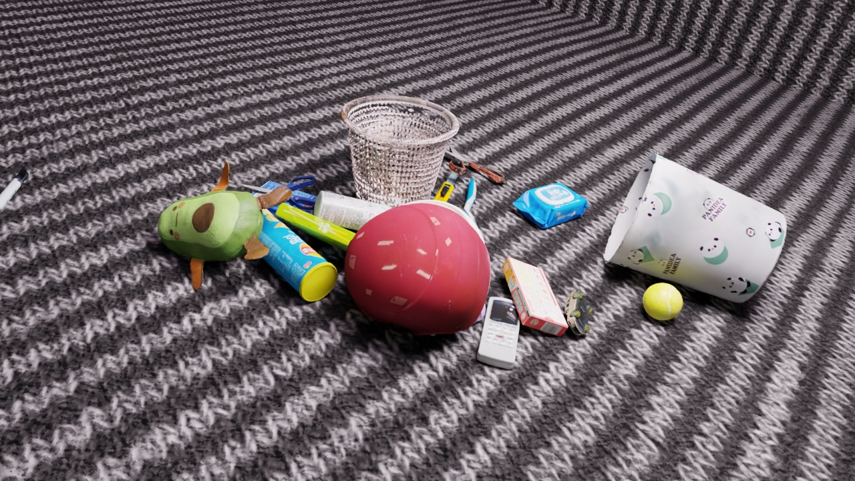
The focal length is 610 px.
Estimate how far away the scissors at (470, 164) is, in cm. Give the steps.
Opposite edges: (445, 150), (503, 183)
Physical size parallel to the image plane ≈ 15.6 cm
Apparent size = √((503 - 445)² + (183 - 150)²) = 67 px
Depth = focal length × physical size / apparent size = 610 × 15.6 / 67 = 142.0 cm
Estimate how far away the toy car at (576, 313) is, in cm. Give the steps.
Opposite edges: (580, 291), (575, 334)
Physical size parallel to the image plane ≈ 7.3 cm
Apparent size = √((580 - 575)² + (334 - 291)²) = 43 px
Depth = focal length × physical size / apparent size = 610 × 7.3 / 43 = 103.6 cm
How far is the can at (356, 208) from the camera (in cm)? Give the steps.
Opposite edges: (319, 192), (389, 208)
Physical size parallel to the image plane ≈ 13.5 cm
Apparent size = √((389 - 319)² + (208 - 192)²) = 72 px
Depth = focal length × physical size / apparent size = 610 × 13.5 / 72 = 114.4 cm
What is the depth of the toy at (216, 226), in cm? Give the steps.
Opposite edges: (190, 267), (291, 190)
Physical size parallel to the image plane ≈ 20.9 cm
Apparent size = √((291 - 190)² + (267 - 190)²) = 127 px
Depth = focal length × physical size / apparent size = 610 × 20.9 / 127 = 100.4 cm
